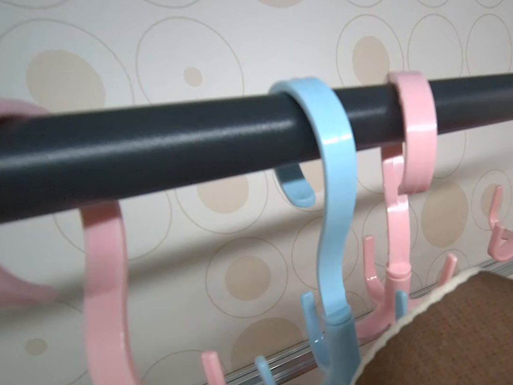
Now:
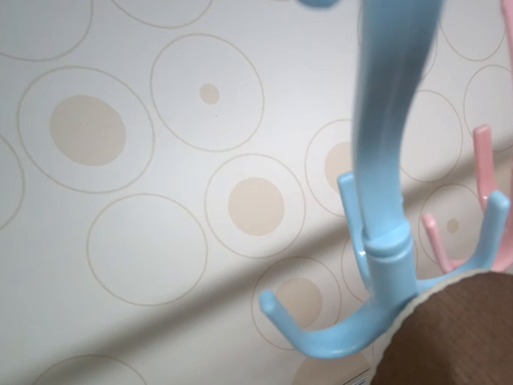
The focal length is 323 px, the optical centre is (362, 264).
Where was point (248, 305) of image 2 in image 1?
[202, 276]
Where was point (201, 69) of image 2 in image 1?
[189, 53]
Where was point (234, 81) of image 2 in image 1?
[218, 70]
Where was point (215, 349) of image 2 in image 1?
[166, 308]
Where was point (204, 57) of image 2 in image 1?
[193, 42]
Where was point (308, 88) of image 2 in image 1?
hidden
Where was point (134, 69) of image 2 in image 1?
[122, 37]
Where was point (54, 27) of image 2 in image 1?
out of view
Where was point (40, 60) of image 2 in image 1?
[24, 7]
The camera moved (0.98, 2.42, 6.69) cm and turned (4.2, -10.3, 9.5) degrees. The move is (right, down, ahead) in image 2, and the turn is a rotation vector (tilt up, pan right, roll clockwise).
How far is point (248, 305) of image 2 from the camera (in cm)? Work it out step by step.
In image 1: (202, 276)
Lens distortion: small
Without the rotation = (202, 276) rotated by (-4.2, 10.3, -9.5) degrees = (274, 318)
Parallax in x = 274 - 248 = 26 px
Pixels from centre = 274 - 362 = -88 px
Depth = (focal length · move right - pixels from centre · move ahead) / parallax = (323 · 0.98 - (-88) · 6.69) / 26 = (316.54 - (-588.72)) / 26 = 905.26 / 26 = 34.8 cm
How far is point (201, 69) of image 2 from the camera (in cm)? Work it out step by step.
In image 1: (189, 53)
Lens distortion: small, but non-square pixels can throw off triangulation
Depth ≈ 31.7 cm
